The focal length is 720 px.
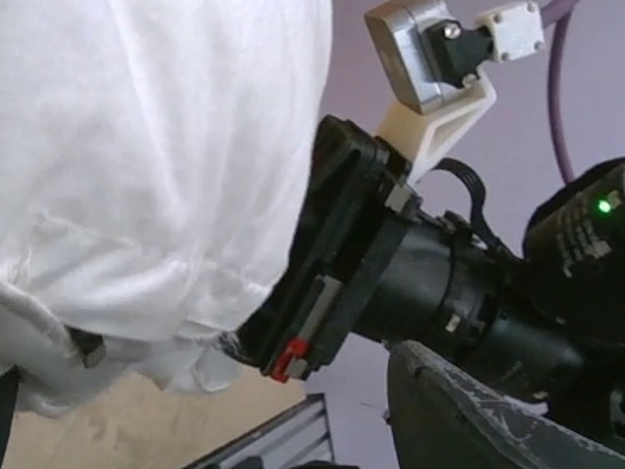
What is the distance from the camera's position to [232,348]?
0.936 ft

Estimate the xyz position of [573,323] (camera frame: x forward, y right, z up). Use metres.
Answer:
(0.283, 0.098, -0.034)

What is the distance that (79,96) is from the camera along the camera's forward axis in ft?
0.314

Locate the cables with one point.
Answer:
(560, 36)

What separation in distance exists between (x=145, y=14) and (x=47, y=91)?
21 mm

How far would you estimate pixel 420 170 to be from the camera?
27.8 cm

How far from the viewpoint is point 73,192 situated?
0.328 ft

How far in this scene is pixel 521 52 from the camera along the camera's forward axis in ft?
0.880

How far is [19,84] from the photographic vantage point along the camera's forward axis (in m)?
0.090

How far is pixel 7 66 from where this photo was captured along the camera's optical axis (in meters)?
0.088

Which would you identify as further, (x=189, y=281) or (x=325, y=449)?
(x=325, y=449)

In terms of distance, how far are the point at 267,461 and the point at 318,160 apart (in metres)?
0.532

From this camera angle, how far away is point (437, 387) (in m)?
0.123

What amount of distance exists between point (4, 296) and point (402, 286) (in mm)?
204

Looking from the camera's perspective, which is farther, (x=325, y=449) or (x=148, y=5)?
(x=325, y=449)

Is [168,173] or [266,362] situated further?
[266,362]

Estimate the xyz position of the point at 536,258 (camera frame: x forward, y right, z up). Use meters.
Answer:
(0.284, 0.084, -0.009)

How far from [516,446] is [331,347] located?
179 mm
